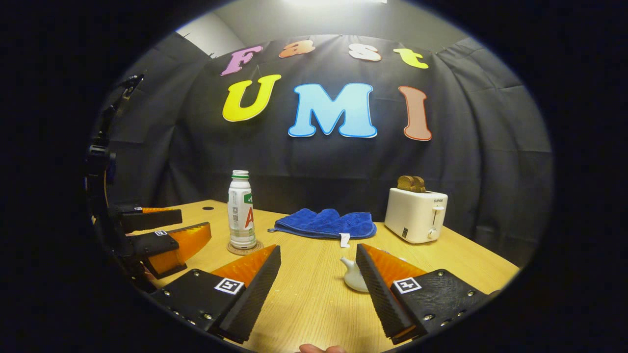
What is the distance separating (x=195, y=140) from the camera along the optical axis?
0.662 meters

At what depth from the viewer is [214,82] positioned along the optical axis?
2.118 ft

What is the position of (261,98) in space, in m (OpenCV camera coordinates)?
(-0.258, -0.445, 0.618)

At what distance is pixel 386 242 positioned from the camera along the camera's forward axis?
0.395 meters

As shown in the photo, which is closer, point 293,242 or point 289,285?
point 289,285

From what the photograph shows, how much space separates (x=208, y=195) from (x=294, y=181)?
507mm

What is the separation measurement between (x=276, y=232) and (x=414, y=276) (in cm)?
45.1

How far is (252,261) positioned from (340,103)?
2.264ft

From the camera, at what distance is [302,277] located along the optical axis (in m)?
0.240

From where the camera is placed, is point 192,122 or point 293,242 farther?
point 192,122

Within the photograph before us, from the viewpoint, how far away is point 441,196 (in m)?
0.329

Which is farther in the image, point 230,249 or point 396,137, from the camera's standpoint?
point 396,137

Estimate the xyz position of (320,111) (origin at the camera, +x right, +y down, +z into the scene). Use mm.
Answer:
(21, -336, 608)

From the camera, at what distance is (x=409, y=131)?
0.560 metres

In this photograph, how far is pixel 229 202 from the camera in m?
0.288

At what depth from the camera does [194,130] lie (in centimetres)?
65.7

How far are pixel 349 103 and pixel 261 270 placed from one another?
700mm
